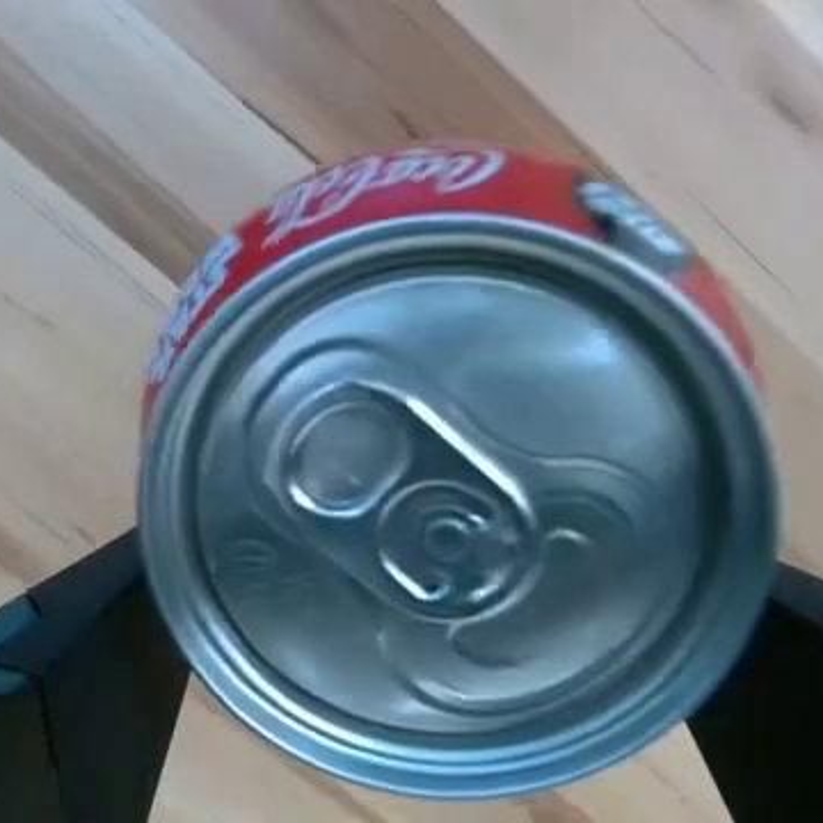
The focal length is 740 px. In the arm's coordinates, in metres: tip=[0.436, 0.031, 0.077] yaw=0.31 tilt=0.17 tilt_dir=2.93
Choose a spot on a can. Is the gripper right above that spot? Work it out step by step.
Can: at (460, 488)
Where the gripper would land: (434, 539)
Error right in the picture ≈ 0.004 m
Error up in the picture ≈ 0.021 m
Picture right, in the arm's axes = (cos(yaw), sin(yaw)) = (cos(0.31), sin(0.31)) = (0.952, 0.305)
Picture up, in the arm's axes = (-sin(yaw), cos(yaw)) = (-0.305, 0.952)
Move = error right × picture right + error up × picture up = 0.004 × (0.952, 0.305) + 0.021 × (-0.305, 0.952) = (-0.003, 0.021) m
New position = tip + move = (0.436, 0.031) + (-0.003, 0.021) = (0.433, 0.052) m
Distance to move = √((-0.003)² + 0.021²) = 0.021 m
Lined up (within 0.02 m)? 0.021 ≥ 0.02, so no
